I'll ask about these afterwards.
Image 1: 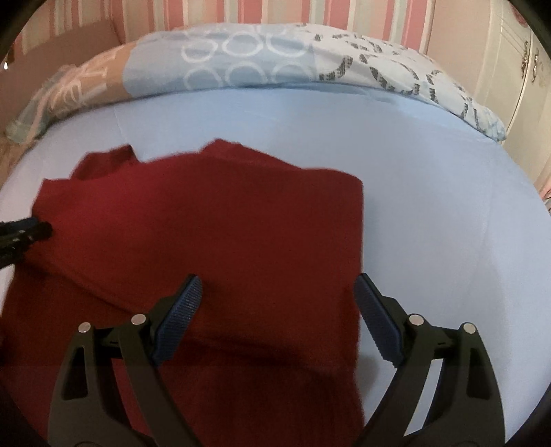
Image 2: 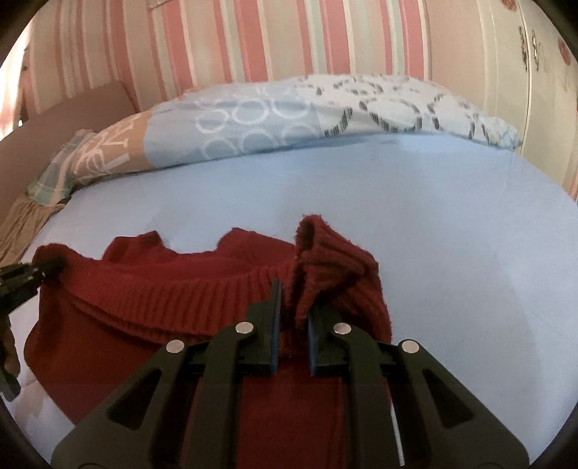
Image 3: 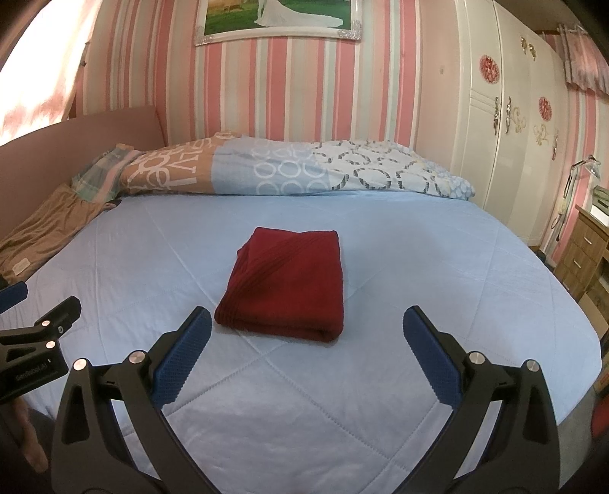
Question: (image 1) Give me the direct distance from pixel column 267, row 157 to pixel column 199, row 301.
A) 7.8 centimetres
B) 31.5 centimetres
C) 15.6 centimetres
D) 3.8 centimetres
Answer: C)

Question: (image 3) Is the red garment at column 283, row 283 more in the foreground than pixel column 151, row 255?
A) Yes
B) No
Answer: A)

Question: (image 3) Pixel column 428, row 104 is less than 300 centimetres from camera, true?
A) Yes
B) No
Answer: A)

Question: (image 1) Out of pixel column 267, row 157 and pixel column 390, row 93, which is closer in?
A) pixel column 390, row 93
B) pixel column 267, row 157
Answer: B)

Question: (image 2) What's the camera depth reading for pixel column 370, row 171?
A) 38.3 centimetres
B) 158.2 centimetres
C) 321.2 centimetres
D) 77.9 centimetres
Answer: A)

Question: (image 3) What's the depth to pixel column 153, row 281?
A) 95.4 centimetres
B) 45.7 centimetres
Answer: B)

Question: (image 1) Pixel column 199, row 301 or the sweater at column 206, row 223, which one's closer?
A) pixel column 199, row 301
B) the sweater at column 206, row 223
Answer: A)

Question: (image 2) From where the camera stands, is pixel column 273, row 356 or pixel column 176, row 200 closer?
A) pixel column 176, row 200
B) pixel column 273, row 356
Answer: B)

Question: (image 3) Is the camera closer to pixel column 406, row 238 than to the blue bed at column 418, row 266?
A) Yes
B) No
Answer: B)

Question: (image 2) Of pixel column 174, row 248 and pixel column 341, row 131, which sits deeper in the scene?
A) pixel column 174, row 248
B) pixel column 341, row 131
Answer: B)

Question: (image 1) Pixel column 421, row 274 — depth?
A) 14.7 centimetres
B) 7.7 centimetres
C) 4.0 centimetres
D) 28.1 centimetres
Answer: A)

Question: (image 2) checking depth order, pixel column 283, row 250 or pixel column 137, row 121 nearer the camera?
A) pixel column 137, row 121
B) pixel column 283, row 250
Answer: B)

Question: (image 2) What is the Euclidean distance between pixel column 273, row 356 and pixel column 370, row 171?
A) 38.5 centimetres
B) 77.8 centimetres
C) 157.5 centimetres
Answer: A)

